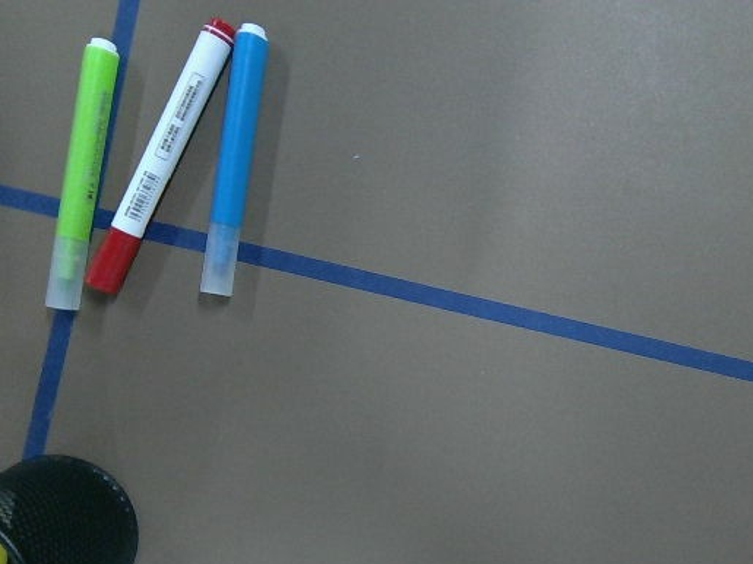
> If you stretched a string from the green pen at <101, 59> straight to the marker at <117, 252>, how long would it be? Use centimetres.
9.3 centimetres
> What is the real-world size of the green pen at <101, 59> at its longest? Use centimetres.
13.2 centimetres
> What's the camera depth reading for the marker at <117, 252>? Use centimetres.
32.9 centimetres
